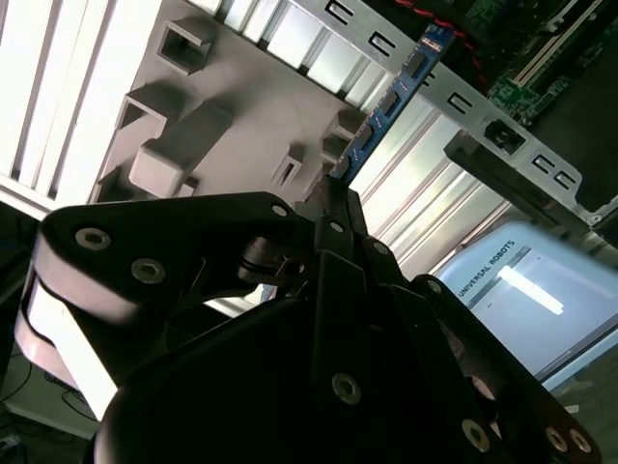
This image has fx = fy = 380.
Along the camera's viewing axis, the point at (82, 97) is 350 mm out.
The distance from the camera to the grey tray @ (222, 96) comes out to 338 mm.
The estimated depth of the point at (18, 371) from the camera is 1703 mm.
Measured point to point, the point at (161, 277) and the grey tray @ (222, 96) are 297 mm apart.
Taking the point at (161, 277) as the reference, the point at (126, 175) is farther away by 313 mm.
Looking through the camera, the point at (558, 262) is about 377 mm away.
